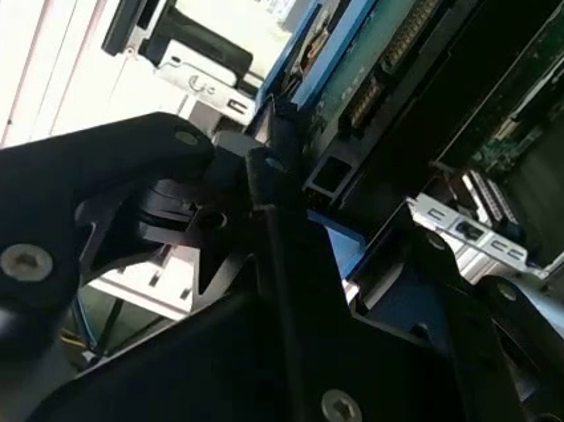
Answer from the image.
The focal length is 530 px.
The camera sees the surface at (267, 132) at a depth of 141 mm.
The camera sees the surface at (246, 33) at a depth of 300 mm.
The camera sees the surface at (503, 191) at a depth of 488 mm.
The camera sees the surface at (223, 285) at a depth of 100 mm.
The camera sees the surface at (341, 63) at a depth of 138 mm.
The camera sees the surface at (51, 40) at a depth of 468 mm.
